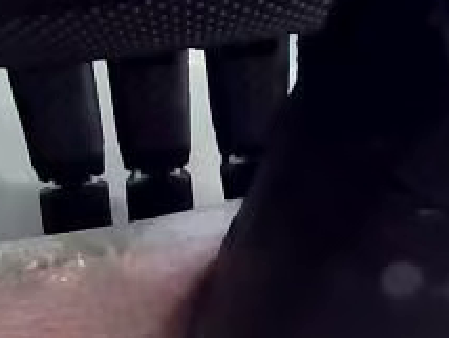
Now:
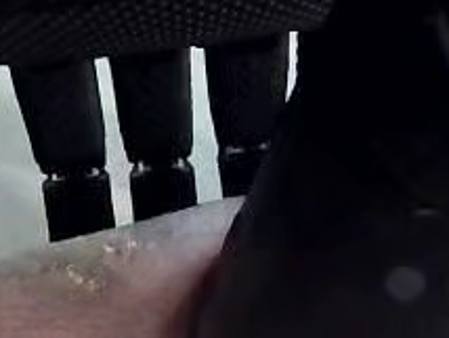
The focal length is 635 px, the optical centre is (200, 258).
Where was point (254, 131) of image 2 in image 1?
on the gripper
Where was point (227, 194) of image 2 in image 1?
on the gripper
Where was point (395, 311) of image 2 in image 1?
on the gripper
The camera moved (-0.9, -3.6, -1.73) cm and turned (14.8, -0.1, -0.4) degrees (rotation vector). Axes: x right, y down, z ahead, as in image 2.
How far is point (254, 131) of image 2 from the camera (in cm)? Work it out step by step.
In image 1: it moves with the camera, so can't triangulate
Depth ~ 11.8 cm
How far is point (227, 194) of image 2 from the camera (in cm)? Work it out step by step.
In image 1: it moves with the camera, so can't triangulate
Depth ~ 12.0 cm
